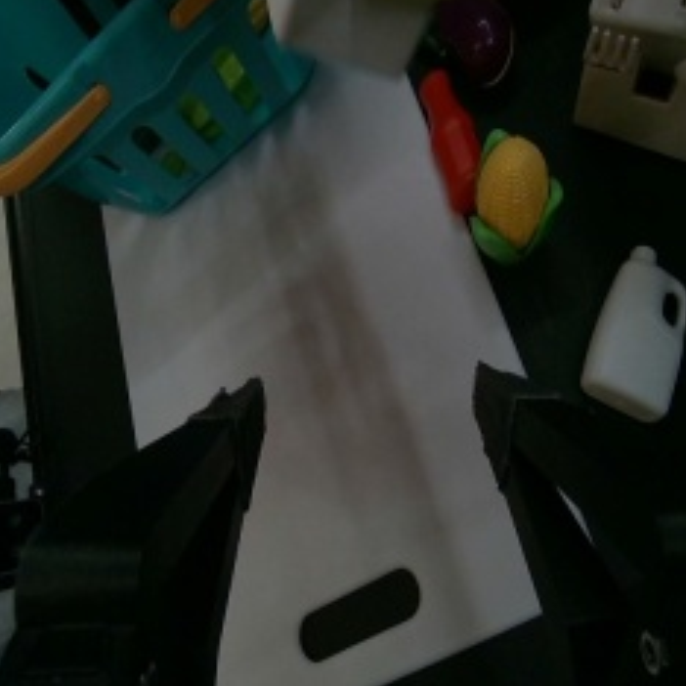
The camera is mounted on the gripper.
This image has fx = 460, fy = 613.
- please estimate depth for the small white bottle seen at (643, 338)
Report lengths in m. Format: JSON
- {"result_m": 0.232}
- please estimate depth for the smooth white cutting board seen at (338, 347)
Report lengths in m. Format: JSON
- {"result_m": 0.321}
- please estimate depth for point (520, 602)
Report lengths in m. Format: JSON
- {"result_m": 0.252}
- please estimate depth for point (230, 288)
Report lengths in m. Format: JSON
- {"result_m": 0.367}
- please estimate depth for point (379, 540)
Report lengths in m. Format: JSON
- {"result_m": 0.285}
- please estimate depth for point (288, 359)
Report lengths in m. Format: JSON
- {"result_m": 0.334}
